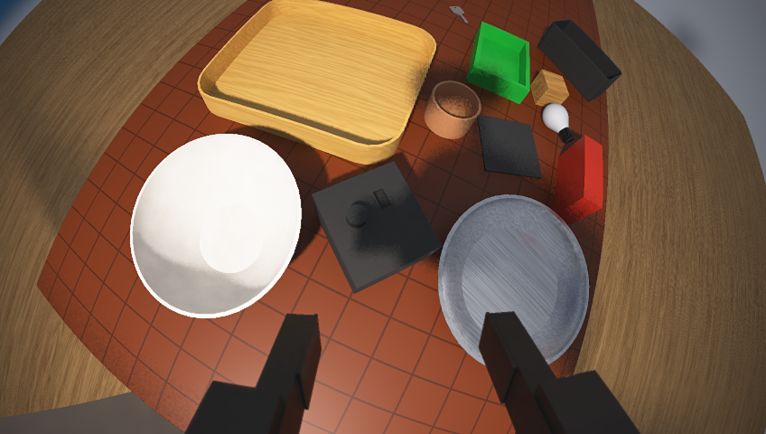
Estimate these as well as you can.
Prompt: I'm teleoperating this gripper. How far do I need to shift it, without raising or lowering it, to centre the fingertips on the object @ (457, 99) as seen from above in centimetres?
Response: 24.7

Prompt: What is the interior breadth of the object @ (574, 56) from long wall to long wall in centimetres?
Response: 6.8

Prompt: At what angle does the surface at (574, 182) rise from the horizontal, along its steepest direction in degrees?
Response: 90

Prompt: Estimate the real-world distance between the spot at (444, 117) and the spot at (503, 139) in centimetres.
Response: 9.1

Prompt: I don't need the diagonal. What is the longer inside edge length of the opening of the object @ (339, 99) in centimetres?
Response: 24.1

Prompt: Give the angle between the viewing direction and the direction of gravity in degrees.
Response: 20

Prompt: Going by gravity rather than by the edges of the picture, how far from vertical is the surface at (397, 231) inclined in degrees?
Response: 90

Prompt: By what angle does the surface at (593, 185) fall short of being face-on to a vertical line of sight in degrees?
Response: 0

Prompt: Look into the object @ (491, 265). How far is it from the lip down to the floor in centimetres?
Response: 2.1

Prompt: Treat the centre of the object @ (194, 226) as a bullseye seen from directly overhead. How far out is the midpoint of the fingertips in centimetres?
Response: 15.2

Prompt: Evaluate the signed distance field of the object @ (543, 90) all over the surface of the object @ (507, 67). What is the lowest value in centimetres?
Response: 1.6

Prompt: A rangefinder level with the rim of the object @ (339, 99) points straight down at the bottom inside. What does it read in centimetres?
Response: 3.1

